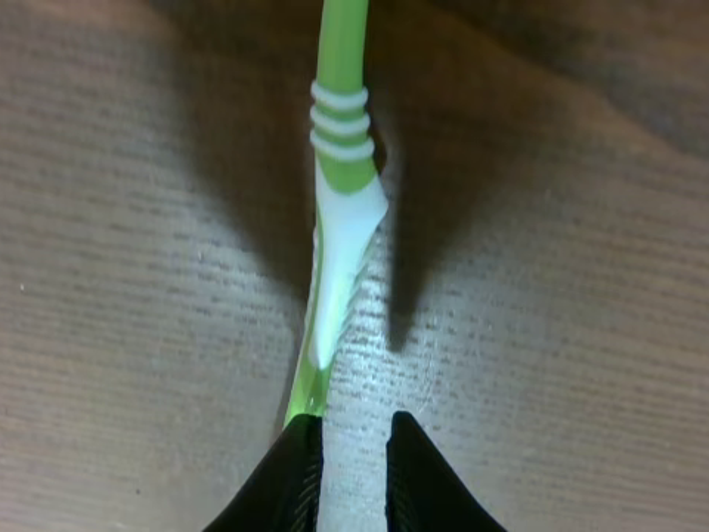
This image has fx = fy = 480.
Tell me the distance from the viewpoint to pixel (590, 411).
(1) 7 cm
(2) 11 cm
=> 2
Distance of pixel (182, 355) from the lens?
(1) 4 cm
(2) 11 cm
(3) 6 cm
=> 2
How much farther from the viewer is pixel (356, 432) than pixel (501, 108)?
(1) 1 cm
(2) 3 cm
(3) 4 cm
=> 3
